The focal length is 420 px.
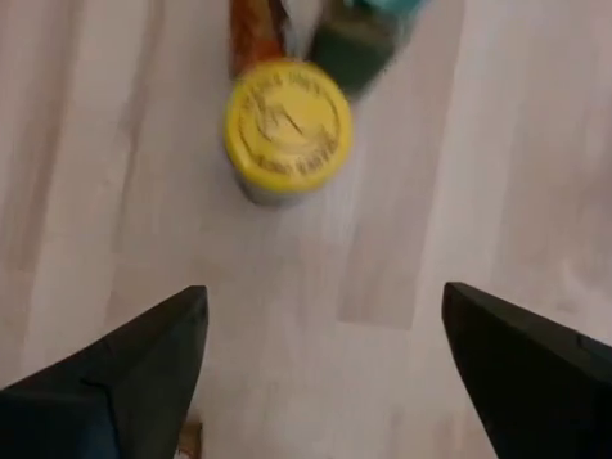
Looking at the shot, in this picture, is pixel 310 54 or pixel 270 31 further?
pixel 310 54

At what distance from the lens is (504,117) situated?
0.914ft

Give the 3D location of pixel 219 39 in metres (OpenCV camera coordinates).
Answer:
(-0.054, -0.118, 0.256)

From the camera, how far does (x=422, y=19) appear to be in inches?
10.71

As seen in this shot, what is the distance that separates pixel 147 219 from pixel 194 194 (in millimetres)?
33

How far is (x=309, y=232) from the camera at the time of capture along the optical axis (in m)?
0.263

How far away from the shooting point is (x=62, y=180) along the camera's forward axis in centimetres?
24.5

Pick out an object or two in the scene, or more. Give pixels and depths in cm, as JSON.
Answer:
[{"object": "yellow lid", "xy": [288, 126], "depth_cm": 15.3}]

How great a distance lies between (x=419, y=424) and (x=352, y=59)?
0.735 ft

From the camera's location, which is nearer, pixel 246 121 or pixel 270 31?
pixel 246 121

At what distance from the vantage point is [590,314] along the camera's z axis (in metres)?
0.286

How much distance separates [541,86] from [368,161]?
0.416 ft

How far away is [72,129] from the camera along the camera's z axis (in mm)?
246

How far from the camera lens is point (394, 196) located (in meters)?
0.270

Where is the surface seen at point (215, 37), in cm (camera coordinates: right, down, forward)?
(-5.6, -11.9, 25.6)

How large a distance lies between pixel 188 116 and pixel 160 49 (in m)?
0.045

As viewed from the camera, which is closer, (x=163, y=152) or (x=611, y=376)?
(x=611, y=376)

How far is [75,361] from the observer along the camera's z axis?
0.212 ft
